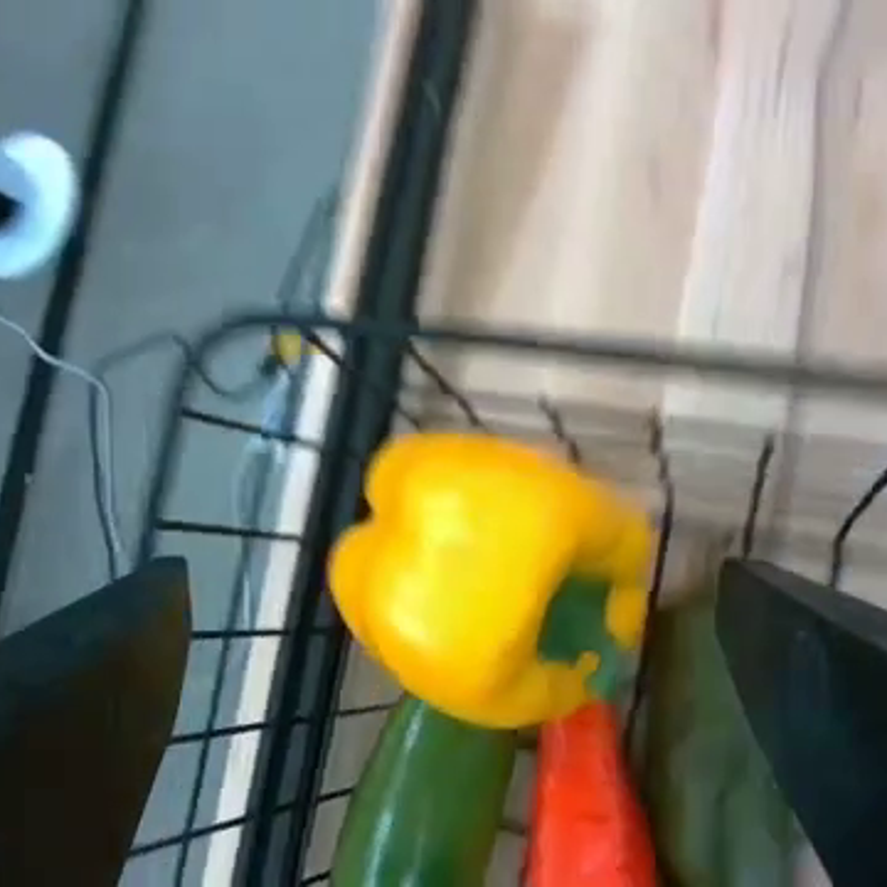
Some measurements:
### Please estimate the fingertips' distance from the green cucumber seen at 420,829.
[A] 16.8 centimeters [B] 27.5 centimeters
A

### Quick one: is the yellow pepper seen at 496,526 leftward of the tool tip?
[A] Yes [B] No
B

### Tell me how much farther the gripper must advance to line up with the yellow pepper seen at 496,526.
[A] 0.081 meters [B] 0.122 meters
A

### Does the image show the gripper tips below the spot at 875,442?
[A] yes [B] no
A

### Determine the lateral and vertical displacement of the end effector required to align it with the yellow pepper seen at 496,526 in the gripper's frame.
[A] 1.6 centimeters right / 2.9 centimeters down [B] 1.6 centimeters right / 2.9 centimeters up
A

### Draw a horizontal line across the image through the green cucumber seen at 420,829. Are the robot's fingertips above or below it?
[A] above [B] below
A

